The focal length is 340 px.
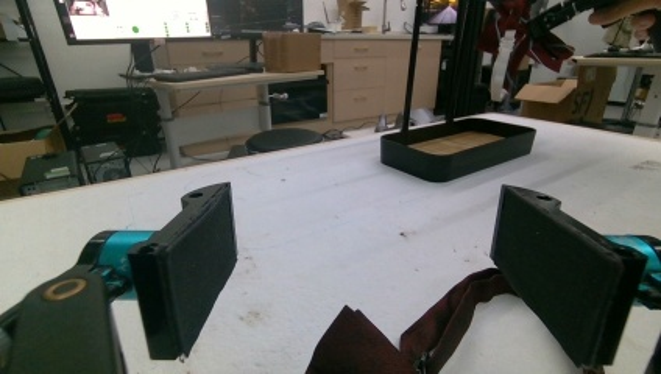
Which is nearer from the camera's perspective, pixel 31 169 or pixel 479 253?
pixel 479 253

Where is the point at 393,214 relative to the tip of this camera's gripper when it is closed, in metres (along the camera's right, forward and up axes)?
(0.044, 0.177, -0.016)

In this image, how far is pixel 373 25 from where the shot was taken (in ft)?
9.96

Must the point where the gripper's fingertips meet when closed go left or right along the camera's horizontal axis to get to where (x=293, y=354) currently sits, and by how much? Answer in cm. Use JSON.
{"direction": "left", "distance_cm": 2.7}

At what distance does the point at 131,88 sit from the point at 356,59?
69.34 inches

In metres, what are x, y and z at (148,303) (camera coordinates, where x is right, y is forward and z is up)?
(-0.035, 0.064, -0.022)

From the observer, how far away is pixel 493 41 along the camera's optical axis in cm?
45.2

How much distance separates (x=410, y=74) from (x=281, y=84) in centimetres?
232.6

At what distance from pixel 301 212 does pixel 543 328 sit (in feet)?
0.62

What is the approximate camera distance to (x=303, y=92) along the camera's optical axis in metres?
2.83

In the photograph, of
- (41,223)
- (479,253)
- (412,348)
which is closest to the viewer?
(412,348)

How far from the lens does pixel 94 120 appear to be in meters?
2.19

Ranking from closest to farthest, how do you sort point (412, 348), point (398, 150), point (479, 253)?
point (412, 348)
point (479, 253)
point (398, 150)

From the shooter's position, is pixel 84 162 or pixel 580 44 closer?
pixel 84 162

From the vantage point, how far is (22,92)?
2.14 metres

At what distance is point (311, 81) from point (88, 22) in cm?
173.4

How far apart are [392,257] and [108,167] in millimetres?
1532

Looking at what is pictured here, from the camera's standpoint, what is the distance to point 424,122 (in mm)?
2475

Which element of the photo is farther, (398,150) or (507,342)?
(398,150)

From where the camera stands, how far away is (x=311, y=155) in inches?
17.28

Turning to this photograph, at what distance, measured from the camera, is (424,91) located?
11.589ft

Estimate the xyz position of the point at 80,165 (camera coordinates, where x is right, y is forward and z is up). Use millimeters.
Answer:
(-1004, 1345, 85)

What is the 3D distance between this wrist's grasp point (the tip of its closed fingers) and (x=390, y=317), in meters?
0.10

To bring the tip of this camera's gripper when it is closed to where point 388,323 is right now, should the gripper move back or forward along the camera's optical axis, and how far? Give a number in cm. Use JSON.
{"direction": "forward", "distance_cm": 6.4}

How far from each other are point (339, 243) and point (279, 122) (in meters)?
2.65

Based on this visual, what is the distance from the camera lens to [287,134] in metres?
1.42

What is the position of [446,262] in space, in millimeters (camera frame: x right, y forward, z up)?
(78, 226, -51)
